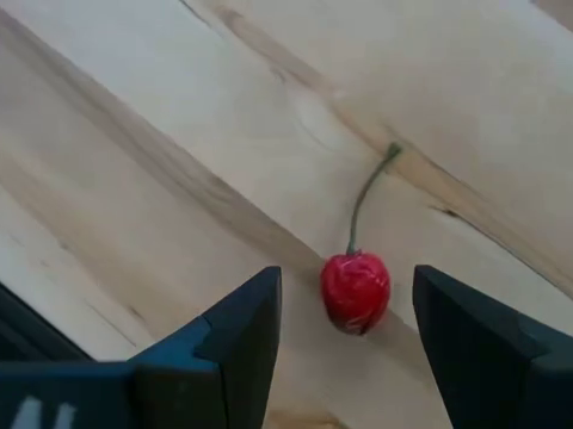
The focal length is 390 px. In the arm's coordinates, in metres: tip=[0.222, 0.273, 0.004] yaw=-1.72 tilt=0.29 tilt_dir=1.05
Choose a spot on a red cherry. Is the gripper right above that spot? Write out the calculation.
Red cherry: at (353, 273)
Where the gripper would land: (352, 279)
Gap right in the image ≈ 0.001 m
Gap up in the image ≈ 0.001 m
Image right, in the arm's axes = (cos(yaw), sin(yaw)) = (cos(-1.72), sin(-1.72)) = (-0.149, -0.989)
Image up, in the arm's axes = (-sin(yaw), cos(yaw)) = (0.989, -0.149)
Move = gap right · image right + gap up · image up = 0.001 · (-0.149, -0.989) + 0.001 · (0.989, -0.149) = (0.001, -0.001) m
New position = tip + move = (0.222, 0.273) + (0.001, -0.001) = (0.223, 0.272) m
Length of the move = √(0.001² + (-0.001)²) = 0.001 m
Lined up (within 0.02 m)? 0.001 < 0.02, so yes
